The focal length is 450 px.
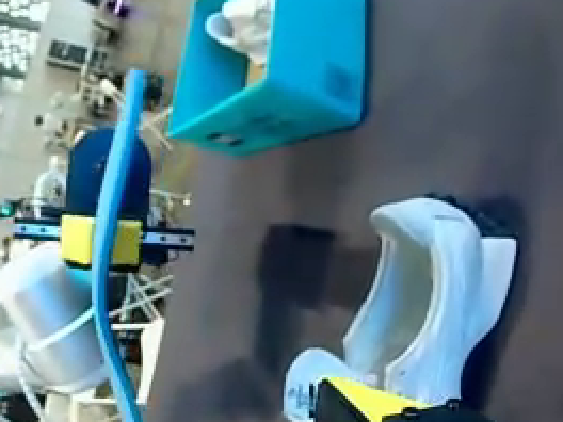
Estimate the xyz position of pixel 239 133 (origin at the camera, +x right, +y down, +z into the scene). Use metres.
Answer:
(-0.061, -0.118, 0.677)

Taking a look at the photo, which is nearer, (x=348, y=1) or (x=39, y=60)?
(x=348, y=1)

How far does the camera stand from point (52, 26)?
236.37 inches

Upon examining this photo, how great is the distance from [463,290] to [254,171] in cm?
51.9

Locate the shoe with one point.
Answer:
[425,295]

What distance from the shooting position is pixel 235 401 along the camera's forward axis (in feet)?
2.148

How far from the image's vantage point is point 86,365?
0.447 meters

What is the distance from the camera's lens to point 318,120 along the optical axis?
56.4cm

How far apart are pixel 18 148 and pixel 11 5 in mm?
2542

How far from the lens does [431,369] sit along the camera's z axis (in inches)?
11.47

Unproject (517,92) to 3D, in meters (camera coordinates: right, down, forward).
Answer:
(0.220, -0.103, 0.358)

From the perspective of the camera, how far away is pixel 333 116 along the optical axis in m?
0.542

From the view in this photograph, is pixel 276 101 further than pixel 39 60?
No

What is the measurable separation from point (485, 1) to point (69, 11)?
7.255 metres

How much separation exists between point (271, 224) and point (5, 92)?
25.030ft

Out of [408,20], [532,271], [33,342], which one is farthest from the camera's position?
[408,20]

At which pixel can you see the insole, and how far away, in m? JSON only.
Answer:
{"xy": [114, 169], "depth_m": 0.197}

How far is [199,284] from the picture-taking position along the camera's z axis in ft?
2.884

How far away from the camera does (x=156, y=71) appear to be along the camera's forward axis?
4733mm
